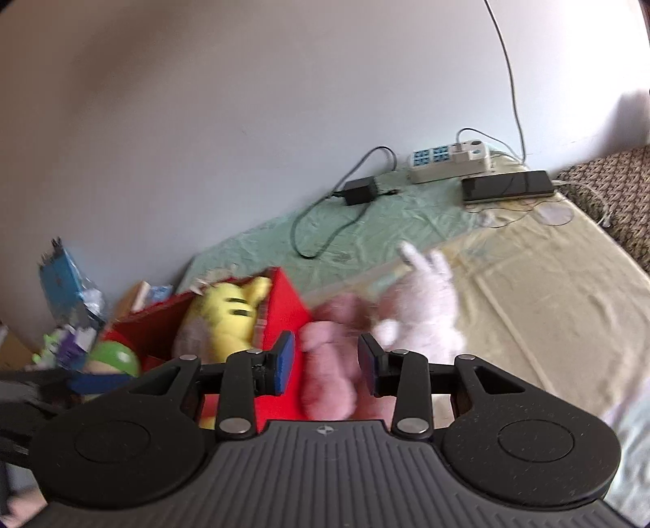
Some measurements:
camera-to-white rabbit at column 426, row 308 distance (cm): 25.5
the pink toy at column 329, row 365 camera distance (cm): 25.2
depth at the bed at column 549, row 284 (cm): 27.7
sensor-to-spot at column 510, row 185 distance (cm): 42.4
camera depth of the spot at column 474, row 254 (cm): 36.5
less depth (the spot at column 103, row 384 vs the spot at column 437, row 307): spot at column 103, row 384
the spot at column 553, row 369 camera range (cm): 21.0
